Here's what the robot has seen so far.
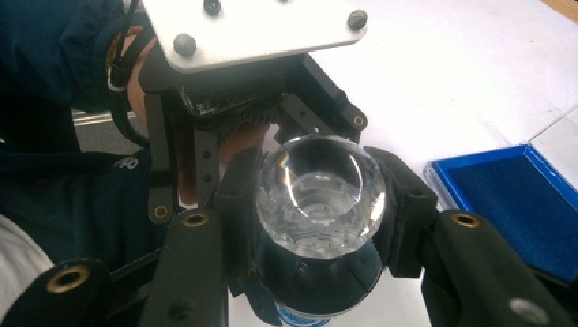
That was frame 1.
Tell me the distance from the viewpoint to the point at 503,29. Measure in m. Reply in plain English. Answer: I'd say 0.367 metres.
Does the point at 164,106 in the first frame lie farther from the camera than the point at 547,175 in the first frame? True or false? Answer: False.
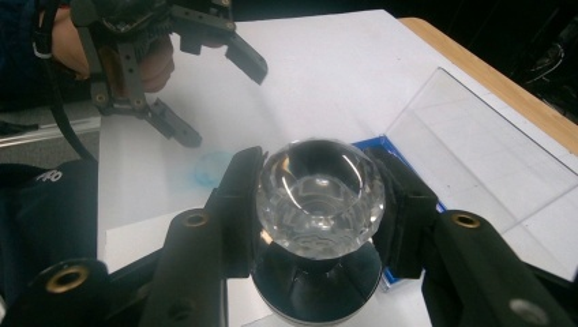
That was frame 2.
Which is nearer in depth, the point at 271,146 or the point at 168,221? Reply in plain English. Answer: Looks like the point at 168,221.
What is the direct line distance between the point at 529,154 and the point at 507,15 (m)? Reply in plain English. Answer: Straight line: 1.438 metres.
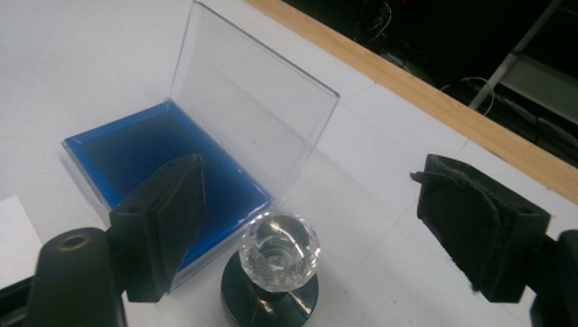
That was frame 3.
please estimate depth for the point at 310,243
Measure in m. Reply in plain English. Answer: It's 0.122 metres away.
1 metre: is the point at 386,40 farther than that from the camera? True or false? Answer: True.
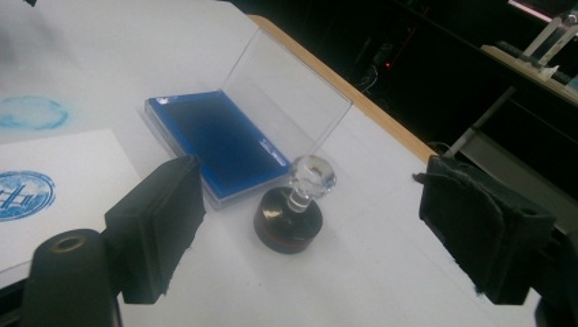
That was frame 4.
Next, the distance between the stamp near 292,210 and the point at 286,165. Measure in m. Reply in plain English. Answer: approx 0.068 metres
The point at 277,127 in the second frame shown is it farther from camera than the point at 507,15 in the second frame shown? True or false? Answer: False.
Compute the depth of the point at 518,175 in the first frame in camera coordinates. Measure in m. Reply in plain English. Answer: It's about 0.214 metres away.
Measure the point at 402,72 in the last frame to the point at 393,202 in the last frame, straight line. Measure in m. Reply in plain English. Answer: 1.708 metres
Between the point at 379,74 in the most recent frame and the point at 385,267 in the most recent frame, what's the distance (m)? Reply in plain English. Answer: Just about 1.894 metres.
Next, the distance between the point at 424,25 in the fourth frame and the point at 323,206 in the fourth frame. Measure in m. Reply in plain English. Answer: Best guess: 1.048 metres.
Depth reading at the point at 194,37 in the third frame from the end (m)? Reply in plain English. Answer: Looks like 0.232 metres.
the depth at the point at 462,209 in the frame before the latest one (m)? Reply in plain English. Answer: Roughly 0.078 metres.
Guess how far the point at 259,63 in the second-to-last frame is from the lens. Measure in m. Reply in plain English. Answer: Roughly 0.200 metres.
